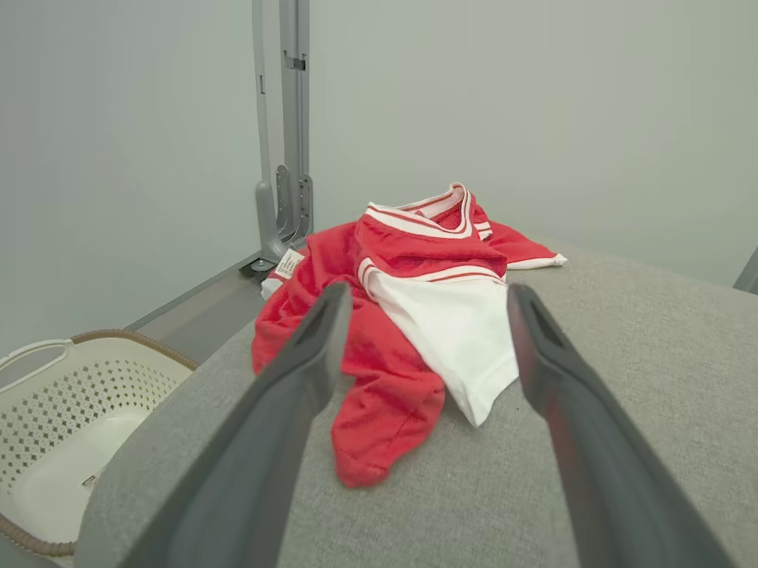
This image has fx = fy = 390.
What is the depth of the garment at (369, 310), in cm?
29.3
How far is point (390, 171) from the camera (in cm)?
79.4
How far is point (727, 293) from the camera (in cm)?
41.2
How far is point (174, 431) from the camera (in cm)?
21.5
